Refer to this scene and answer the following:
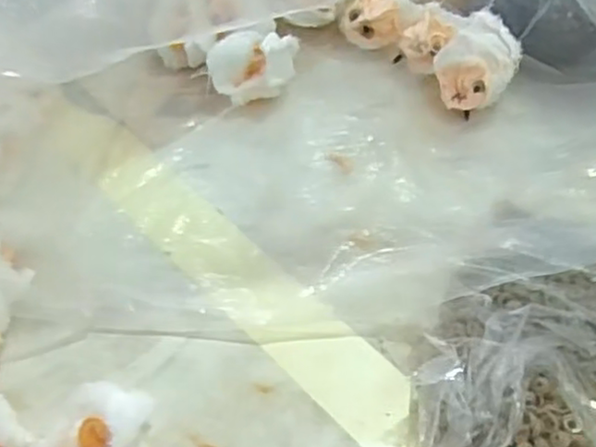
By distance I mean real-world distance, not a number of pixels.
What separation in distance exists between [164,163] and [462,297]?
210 mm

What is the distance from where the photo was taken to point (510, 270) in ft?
1.171

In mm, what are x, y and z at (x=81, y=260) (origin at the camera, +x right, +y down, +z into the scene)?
(-122, 21, 380)

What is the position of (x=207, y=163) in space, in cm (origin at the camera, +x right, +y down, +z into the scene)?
(-5.9, -4.0, 44.1)

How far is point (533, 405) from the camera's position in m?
0.328

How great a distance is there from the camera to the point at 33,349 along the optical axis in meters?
0.360

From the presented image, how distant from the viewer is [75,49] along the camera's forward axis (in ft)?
1.377

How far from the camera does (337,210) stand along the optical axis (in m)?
0.405

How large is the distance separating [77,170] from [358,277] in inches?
7.52

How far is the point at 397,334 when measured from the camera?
1.187 ft

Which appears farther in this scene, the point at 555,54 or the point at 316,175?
the point at 555,54

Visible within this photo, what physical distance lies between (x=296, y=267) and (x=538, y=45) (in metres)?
0.244

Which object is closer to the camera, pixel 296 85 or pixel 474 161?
pixel 474 161

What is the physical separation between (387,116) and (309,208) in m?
0.092

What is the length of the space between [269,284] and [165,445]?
10.2cm

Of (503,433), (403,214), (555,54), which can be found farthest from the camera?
(555,54)

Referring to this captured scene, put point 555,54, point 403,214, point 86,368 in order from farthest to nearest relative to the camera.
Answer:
point 555,54, point 403,214, point 86,368

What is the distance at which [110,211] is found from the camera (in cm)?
41.2

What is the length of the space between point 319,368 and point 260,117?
192 millimetres

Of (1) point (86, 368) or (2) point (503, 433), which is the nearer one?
(2) point (503, 433)

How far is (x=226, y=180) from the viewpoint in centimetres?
43.0

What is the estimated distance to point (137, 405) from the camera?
30.3cm

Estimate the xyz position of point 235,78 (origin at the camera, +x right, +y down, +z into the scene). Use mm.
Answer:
(-43, -98, 458)
